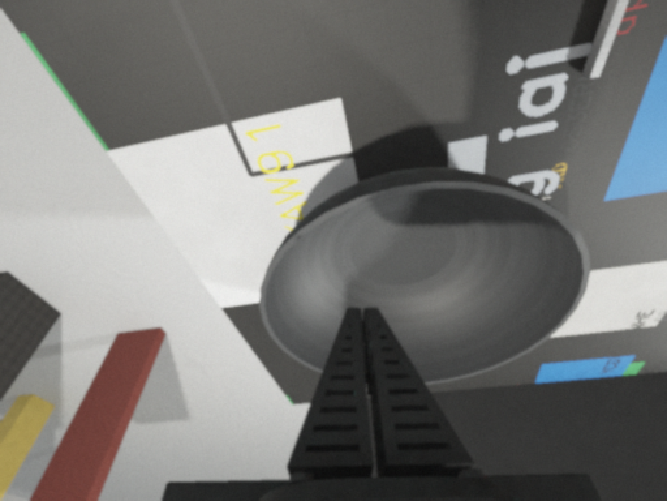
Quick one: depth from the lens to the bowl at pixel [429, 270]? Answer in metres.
approximately 0.245 m
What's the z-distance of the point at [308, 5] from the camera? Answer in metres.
approximately 0.142 m
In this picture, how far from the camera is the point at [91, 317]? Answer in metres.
approximately 1.524 m
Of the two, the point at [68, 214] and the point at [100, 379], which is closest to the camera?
the point at [68, 214]
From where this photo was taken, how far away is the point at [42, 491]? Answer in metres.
approximately 1.151 m
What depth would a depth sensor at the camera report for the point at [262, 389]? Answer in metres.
approximately 2.001 m
